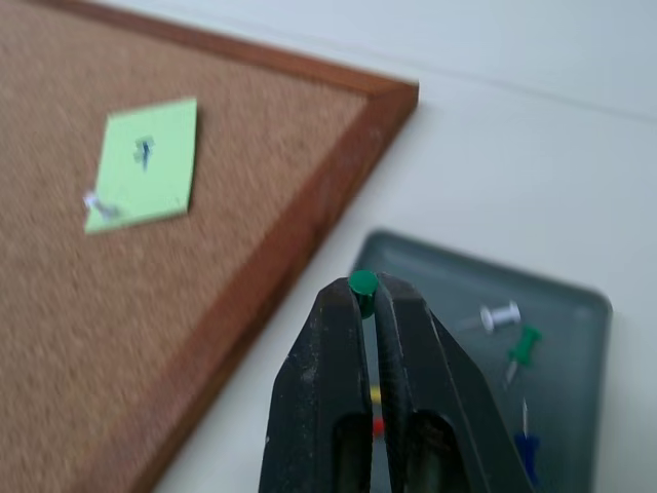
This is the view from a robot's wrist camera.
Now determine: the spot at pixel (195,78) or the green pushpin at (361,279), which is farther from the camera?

The spot at pixel (195,78).

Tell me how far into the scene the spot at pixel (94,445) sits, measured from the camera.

Approximately 13.5 centimetres.

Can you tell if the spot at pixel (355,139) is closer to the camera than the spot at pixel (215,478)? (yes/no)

No.

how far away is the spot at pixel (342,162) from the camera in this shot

Approximately 18.6 centimetres.

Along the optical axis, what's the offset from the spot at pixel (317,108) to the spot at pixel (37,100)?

Approximately 3.4 centimetres.

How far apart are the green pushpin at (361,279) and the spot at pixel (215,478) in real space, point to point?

Approximately 9.0 centimetres.

